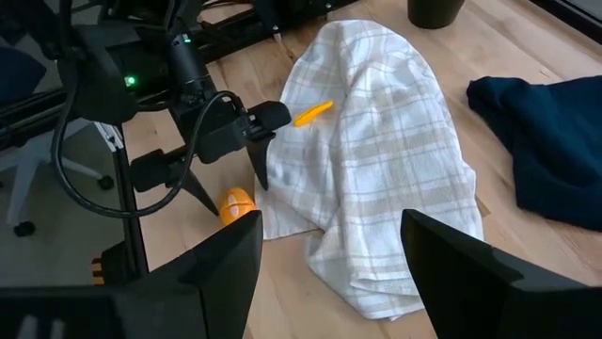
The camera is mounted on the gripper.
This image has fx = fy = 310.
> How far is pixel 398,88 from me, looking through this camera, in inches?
Somewhere near 17.2 in.
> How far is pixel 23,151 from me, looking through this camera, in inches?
Somewhere near 58.0 in.
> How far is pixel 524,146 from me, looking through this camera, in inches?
Somewhere near 14.8 in.
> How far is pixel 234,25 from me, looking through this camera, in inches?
Somewhere near 22.3 in.
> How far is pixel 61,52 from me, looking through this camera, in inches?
Somewhere near 9.7 in.
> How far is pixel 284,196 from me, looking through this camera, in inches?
Somewhere near 15.4 in.
